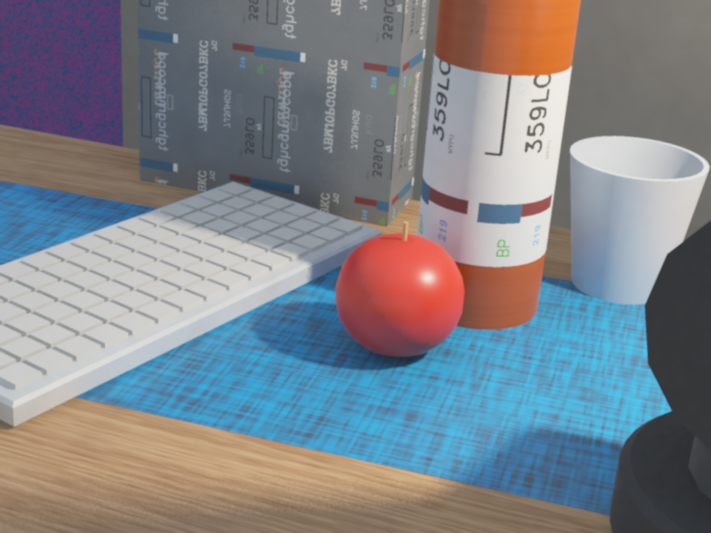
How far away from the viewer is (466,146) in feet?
2.11

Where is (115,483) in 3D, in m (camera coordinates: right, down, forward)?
(-0.106, 0.096, 0.523)

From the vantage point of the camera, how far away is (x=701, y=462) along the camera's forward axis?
19.08 inches

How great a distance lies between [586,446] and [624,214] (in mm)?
176

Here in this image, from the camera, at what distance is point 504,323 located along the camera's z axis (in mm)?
685

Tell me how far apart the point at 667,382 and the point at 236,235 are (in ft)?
1.18

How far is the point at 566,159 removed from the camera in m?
1.16

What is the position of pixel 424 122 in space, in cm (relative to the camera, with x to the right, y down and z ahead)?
(6.9, -14.6, 119.9)

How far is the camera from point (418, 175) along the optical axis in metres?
1.22

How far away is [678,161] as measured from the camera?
29.25 inches

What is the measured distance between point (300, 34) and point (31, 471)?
1.229 ft

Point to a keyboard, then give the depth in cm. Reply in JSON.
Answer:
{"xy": [153, 288], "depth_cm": 66.7}

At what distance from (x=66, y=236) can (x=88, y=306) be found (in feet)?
0.46

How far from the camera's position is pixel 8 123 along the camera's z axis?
9.908 ft

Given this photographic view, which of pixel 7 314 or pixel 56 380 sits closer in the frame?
pixel 56 380

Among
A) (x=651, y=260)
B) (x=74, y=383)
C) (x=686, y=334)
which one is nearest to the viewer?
(x=686, y=334)

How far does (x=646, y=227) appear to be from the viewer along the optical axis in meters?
0.70

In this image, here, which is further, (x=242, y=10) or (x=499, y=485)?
(x=242, y=10)
